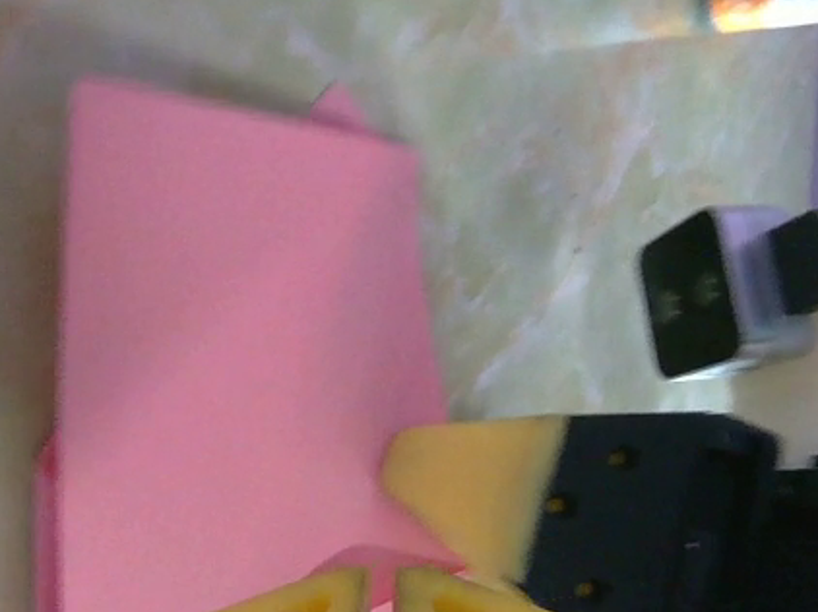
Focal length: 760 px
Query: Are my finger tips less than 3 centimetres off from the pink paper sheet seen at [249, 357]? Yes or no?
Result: No.
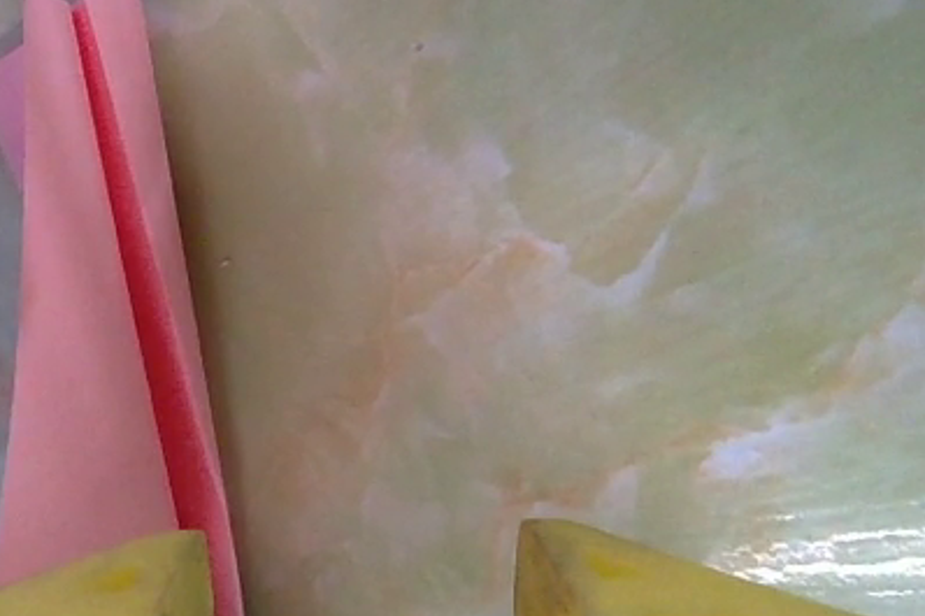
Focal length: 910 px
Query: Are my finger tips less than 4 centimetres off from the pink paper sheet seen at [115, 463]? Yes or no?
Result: No.
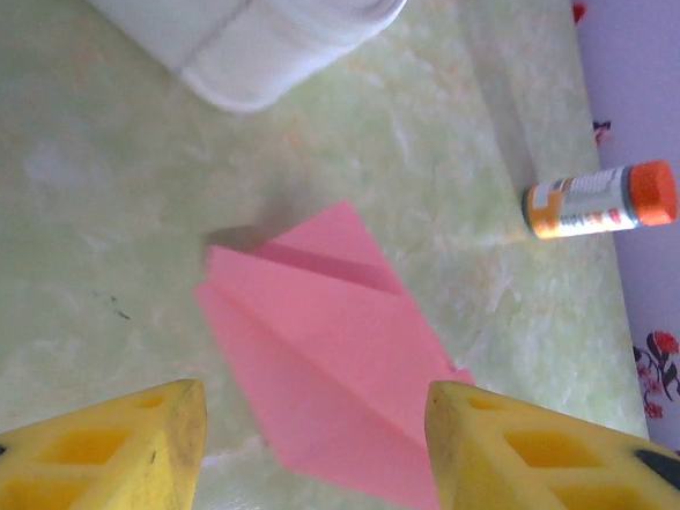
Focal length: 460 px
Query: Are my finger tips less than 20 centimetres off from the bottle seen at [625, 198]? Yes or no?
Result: No.
